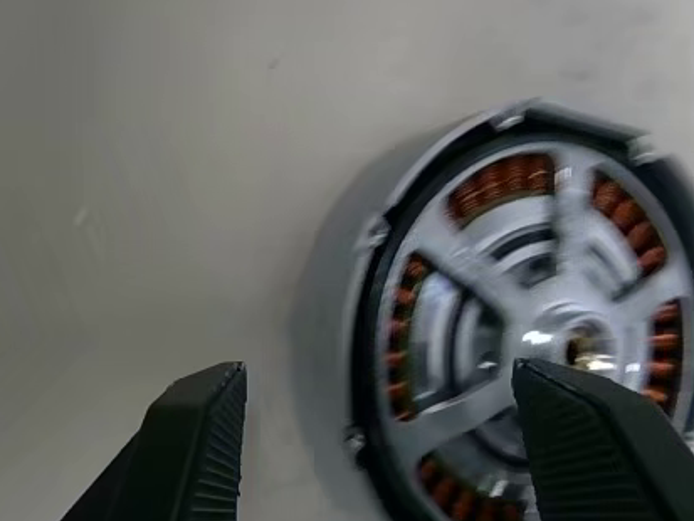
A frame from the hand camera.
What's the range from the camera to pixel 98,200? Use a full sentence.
Measured from the camera, pixel 98,200 is 4.8 inches away.
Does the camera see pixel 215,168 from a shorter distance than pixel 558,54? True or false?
true
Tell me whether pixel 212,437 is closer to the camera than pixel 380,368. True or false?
true
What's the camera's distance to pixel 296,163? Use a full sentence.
The depth of pixel 296,163 is 5.4 inches.
